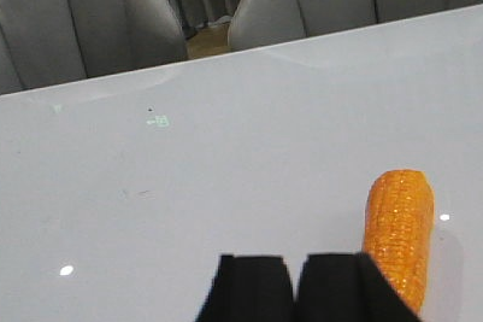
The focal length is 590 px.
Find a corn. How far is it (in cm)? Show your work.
Position in the image: (401, 200)
Endpoints: (363, 235), (428, 242)
Apparent size = sqrt((428 - 363)^2 + (242 - 235)^2) = 65 px
Actual size: about 3.9 cm
Depth = focal length * actual size / apparent size = 590 * 3.9 / 65 = 35.4 cm
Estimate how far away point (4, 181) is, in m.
0.663
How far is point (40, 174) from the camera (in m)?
0.657
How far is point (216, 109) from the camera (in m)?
0.714
